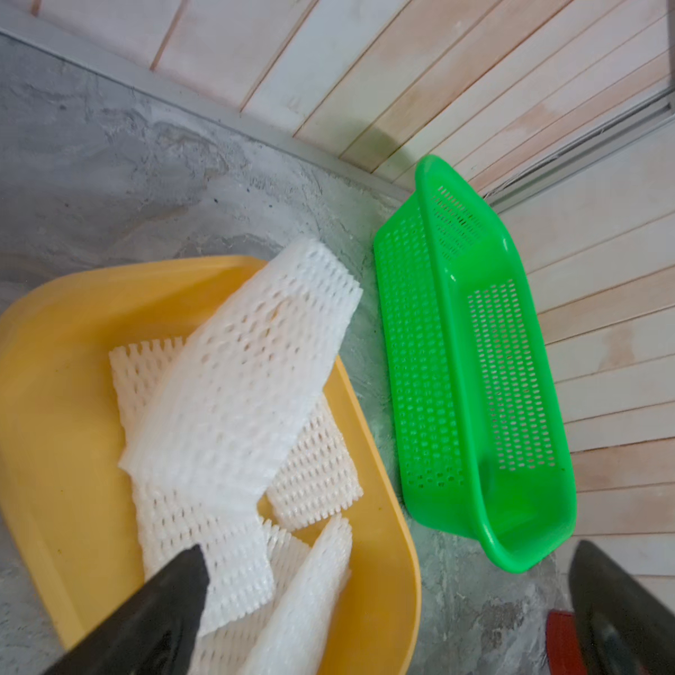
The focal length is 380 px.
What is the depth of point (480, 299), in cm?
54.6
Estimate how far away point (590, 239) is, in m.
0.613
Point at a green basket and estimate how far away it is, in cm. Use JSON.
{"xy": [476, 495], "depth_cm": 27.1}
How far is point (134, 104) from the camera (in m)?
0.248
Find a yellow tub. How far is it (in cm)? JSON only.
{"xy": [41, 411], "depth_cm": 16.8}
